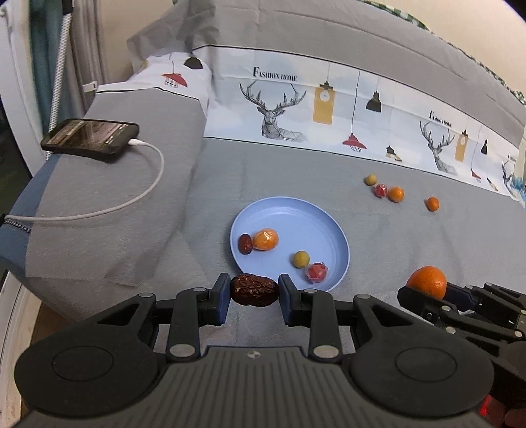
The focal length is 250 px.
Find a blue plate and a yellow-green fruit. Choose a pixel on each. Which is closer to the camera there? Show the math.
Blue plate: at (302, 225), depth ≈ 43.2 cm
Yellow-green fruit: at (302, 257), depth ≈ 37.2 cm
Compare the depths: 37.2 < 43.2
Answer: yellow-green fruit
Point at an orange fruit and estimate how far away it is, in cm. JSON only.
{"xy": [428, 280], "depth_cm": 15.3}
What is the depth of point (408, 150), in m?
0.677
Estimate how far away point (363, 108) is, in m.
0.643
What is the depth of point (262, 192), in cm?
48.6
